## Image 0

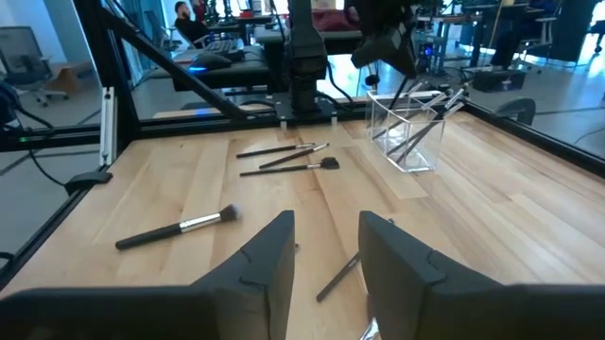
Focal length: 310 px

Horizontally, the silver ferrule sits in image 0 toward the left.
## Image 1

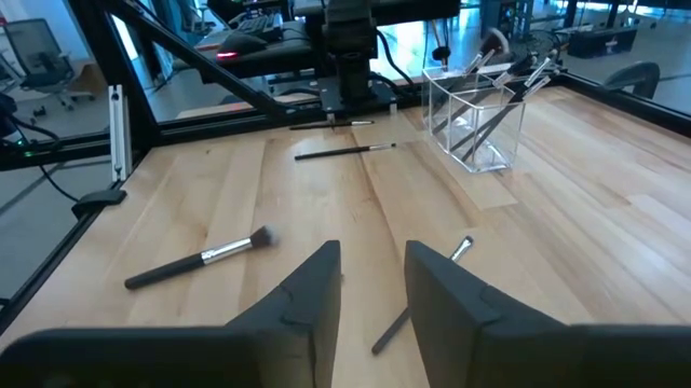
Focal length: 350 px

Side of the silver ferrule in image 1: left.
